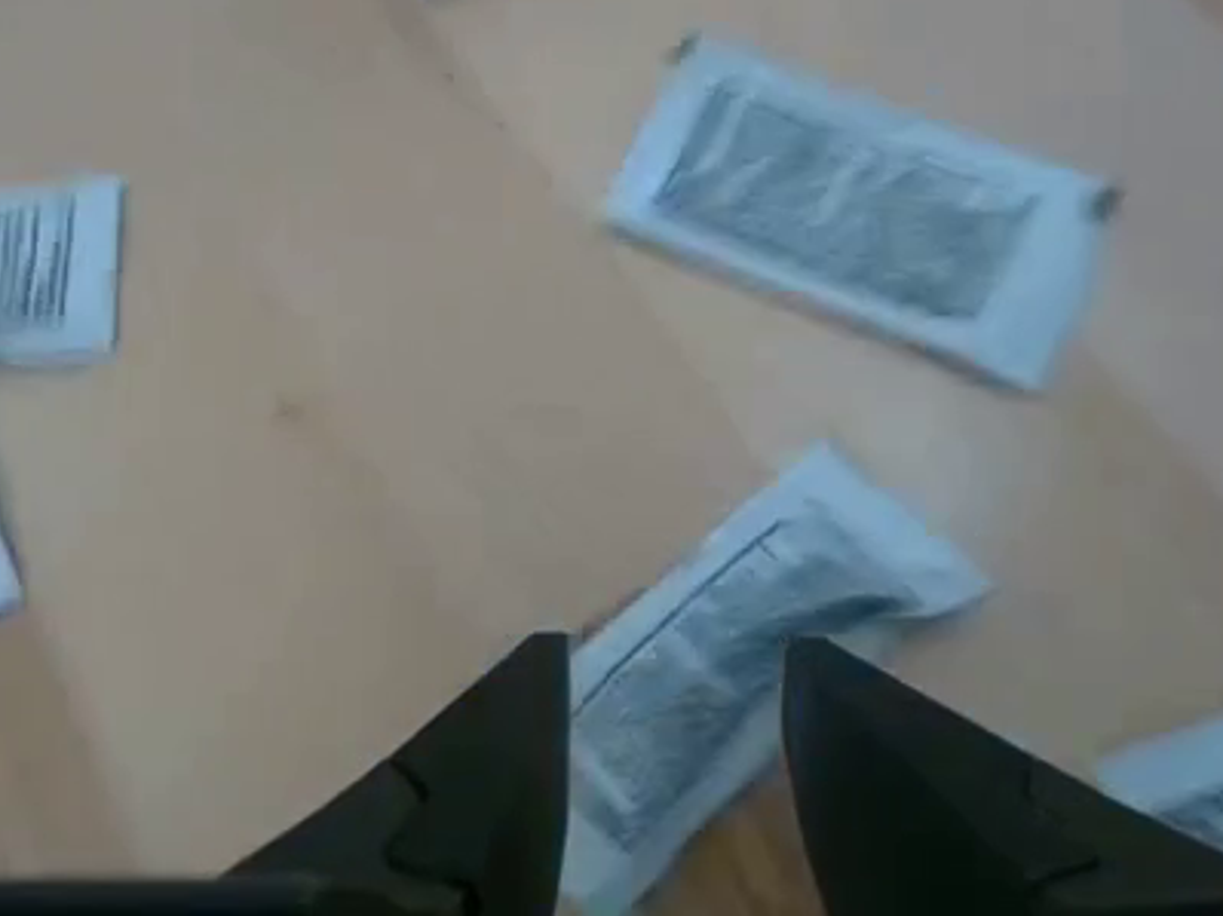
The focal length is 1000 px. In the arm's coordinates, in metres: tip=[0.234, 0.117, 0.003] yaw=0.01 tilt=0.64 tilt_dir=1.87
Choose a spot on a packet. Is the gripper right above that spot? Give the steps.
Packet: pixel (660, 752)
Where the gripper would land: (694, 680)
Offset right in the image ~ -0.005 m
Offset up in the image ~ -0.009 m
Image right, in the arm's axes = (cos(yaw), sin(yaw)) = (cos(0.01), sin(0.01)) = (1.000, 0.010)
Image up, in the arm's axes = (-sin(yaw), cos(yaw)) = (-0.010, 1.000)
Move = offset right * image right + offset up * image up = -0.005 * (1.000, 0.010) + (-0.009) * (-0.010, 1.000) = (-0.005, -0.009) m
Goal = tip + move = (0.234, 0.117) + (-0.005, -0.009) = (0.229, 0.108) m
Length of the move = sqrt((-0.005)**2 + (-0.009)**2) = 0.010 m
Lined up (within 0.02 m)? 0.010 < 0.02, so yes
